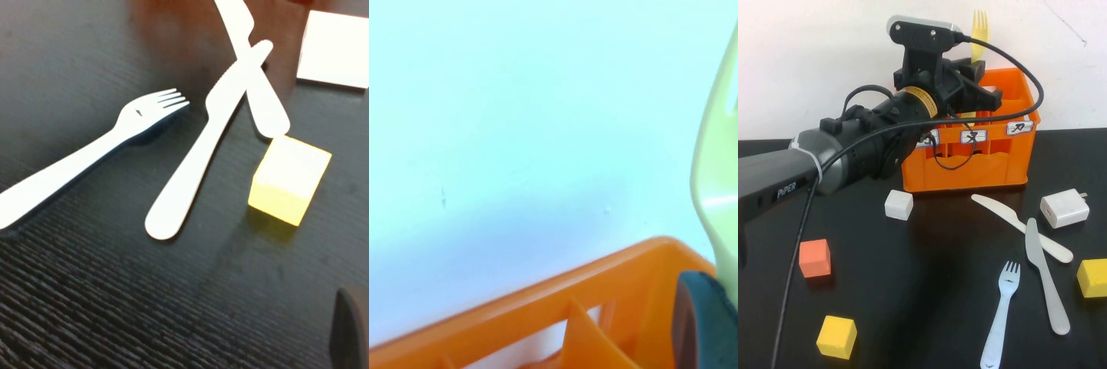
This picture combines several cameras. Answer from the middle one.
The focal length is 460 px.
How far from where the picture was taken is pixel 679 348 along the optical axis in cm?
10.6

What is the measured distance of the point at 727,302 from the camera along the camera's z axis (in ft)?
0.308

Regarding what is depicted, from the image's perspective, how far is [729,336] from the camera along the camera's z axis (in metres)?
0.081

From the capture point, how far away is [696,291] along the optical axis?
0.324ft
